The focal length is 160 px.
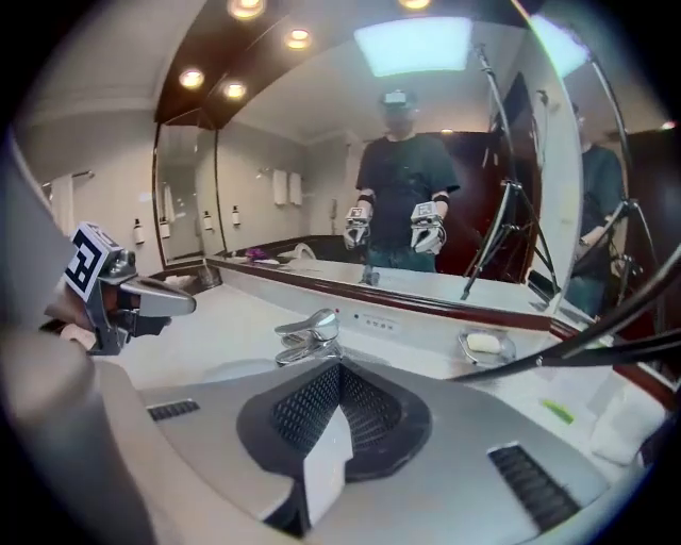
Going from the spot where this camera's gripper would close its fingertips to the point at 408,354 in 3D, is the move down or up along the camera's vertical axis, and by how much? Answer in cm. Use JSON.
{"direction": "down", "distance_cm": 11.6}

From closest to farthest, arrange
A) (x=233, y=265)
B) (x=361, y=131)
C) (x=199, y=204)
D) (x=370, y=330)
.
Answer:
(x=370, y=330) < (x=233, y=265) < (x=199, y=204) < (x=361, y=131)

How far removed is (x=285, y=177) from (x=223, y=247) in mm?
963

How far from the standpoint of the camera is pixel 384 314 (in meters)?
0.333

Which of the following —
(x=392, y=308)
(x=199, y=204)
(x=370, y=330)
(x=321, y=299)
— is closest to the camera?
(x=392, y=308)

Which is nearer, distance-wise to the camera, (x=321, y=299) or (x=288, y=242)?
(x=321, y=299)

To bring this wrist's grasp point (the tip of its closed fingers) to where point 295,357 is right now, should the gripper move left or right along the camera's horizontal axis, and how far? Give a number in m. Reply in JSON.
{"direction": "left", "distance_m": 0.064}

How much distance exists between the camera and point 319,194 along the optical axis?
180.5cm

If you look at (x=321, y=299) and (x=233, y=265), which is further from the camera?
(x=233, y=265)

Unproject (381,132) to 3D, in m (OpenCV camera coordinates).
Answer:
(0.421, -1.541, 1.369)

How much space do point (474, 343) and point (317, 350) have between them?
0.872ft

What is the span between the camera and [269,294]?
52.9 centimetres

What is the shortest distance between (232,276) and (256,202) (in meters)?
1.040

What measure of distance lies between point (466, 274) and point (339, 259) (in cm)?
146.7

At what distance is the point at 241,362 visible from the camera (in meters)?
0.299

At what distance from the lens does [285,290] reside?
18.71 inches

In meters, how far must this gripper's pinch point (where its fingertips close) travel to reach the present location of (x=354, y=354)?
0.244

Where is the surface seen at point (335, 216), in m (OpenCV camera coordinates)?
(-0.077, -0.693, 1.820)

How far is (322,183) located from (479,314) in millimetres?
1968

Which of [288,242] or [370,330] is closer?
[370,330]

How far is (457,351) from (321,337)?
27.4cm

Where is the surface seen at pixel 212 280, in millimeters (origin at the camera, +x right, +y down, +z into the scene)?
(-705, 26, 736)

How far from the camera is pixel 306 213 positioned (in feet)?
6.264

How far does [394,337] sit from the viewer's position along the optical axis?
337 mm

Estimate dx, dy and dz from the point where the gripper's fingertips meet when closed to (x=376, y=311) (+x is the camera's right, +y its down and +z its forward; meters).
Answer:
(0.080, 0.024, 0.234)

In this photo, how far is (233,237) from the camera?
1250 mm

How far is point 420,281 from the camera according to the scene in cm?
67.6
